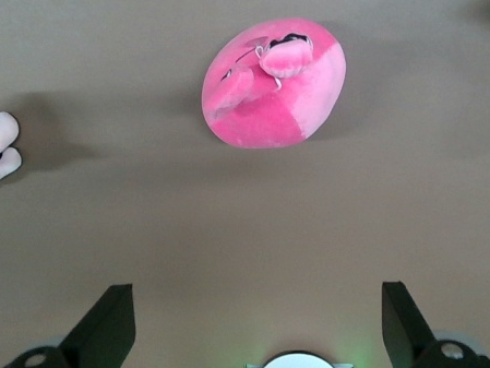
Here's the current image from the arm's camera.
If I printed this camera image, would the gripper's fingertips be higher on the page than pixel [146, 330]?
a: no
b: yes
b
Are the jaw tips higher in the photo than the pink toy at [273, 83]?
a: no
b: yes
a
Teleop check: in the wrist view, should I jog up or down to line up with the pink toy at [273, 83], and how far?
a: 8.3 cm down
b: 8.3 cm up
b
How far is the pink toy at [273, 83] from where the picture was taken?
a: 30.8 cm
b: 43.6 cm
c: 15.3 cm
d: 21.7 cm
b
